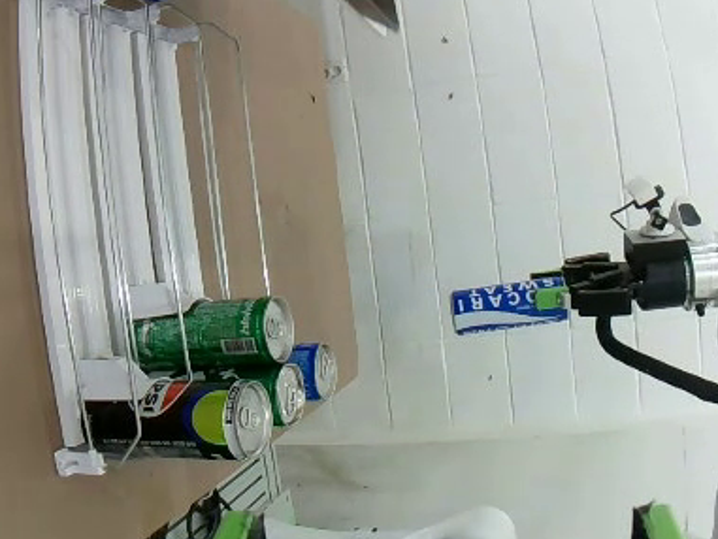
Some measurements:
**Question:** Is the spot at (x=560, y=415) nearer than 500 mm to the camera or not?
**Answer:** No.

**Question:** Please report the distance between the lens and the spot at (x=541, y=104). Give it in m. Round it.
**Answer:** 1.16 m.

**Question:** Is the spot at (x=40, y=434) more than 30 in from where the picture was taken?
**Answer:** No.

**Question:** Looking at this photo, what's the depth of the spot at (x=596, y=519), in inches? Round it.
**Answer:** 49 in.

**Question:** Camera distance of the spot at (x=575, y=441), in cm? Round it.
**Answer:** 124 cm.

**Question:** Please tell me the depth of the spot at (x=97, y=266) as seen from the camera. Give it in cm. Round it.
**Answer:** 51 cm.

